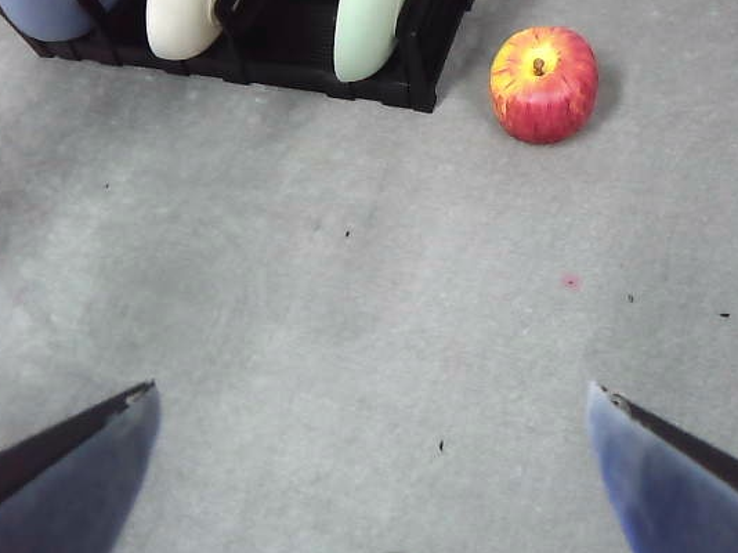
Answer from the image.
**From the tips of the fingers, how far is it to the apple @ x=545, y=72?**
32.5 cm

